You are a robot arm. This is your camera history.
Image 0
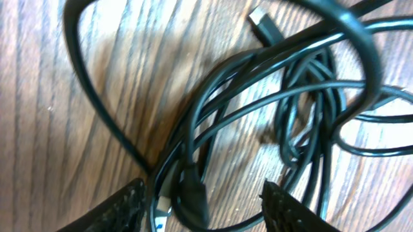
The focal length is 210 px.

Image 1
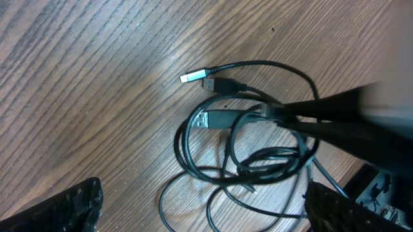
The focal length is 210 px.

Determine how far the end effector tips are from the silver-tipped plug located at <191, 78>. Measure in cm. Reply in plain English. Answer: The silver-tipped plug located at <191, 78> is 15.8cm away.
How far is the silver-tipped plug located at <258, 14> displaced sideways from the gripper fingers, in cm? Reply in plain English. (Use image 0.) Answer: Looks like 3.0cm to the right.
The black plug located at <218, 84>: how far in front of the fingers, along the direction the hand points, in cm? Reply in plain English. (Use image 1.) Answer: 16.3cm along the approach axis.
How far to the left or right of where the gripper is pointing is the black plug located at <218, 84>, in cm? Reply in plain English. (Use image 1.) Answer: For the black plug located at <218, 84>: 1.3cm to the right.
